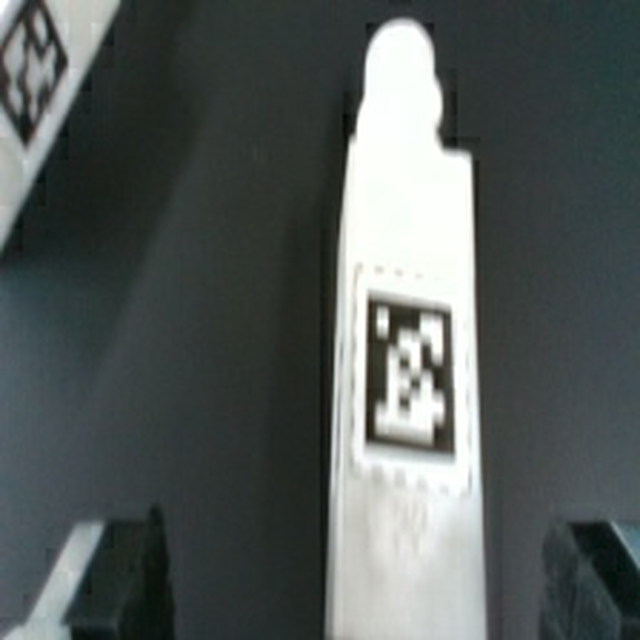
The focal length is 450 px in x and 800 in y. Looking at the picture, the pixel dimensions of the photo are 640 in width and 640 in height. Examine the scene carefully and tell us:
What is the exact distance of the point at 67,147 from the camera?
0.140 metres

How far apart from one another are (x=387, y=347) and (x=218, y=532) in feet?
0.178

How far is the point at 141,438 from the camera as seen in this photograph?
4.86 inches

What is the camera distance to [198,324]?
0.430 ft

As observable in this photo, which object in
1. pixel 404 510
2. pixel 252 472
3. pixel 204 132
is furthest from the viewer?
pixel 204 132

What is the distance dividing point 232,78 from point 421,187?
72 mm

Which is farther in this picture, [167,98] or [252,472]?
[167,98]

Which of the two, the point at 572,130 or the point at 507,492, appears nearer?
the point at 507,492

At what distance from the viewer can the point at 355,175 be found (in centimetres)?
11.0

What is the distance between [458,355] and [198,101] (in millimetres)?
95

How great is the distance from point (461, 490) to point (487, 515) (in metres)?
0.036

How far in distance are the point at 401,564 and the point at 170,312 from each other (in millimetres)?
78

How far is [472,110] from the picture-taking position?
152 millimetres

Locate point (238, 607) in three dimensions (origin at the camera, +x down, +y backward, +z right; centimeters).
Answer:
(4.2, -11.6, -2.2)

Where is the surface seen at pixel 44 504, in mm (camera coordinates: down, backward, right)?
(28, -118, -73)

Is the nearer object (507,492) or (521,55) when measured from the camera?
(507,492)

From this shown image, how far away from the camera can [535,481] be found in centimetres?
12.8

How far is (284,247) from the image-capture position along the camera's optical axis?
0.452 feet

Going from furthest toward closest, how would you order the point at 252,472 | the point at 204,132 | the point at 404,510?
1. the point at 204,132
2. the point at 252,472
3. the point at 404,510

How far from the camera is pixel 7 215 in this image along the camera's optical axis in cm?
13.2

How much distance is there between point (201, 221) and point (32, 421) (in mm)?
55

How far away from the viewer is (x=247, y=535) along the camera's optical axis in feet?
0.394

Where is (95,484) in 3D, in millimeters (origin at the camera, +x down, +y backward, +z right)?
(25, -120, -61)
